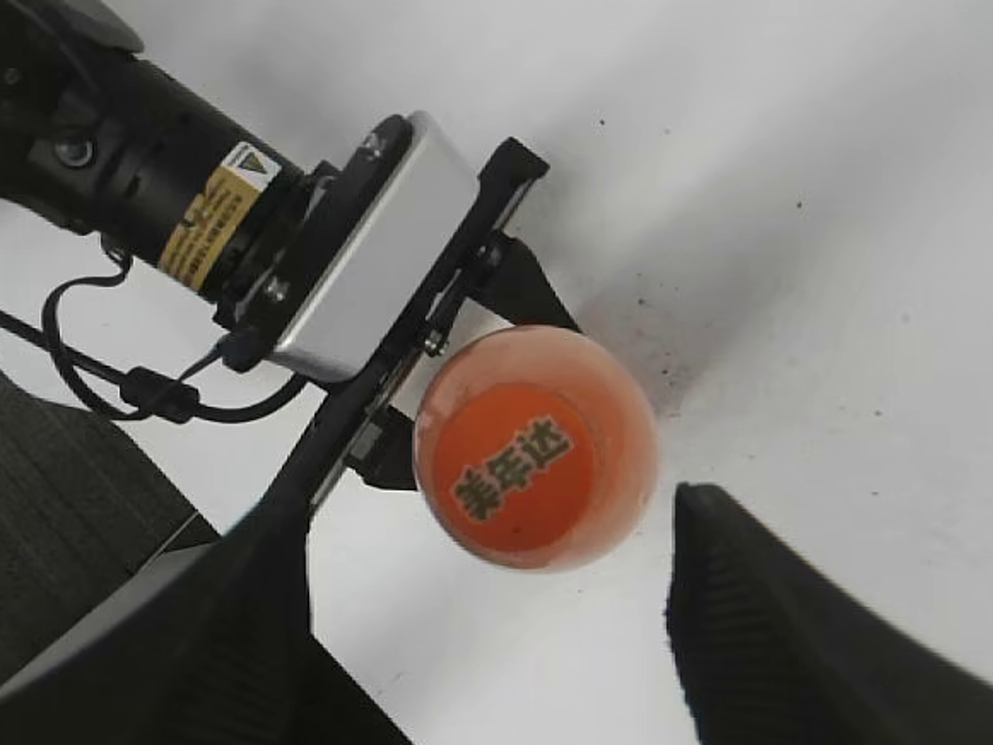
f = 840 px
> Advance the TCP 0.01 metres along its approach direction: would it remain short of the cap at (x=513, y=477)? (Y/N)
Y
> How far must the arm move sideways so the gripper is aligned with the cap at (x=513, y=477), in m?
0.004 metres right
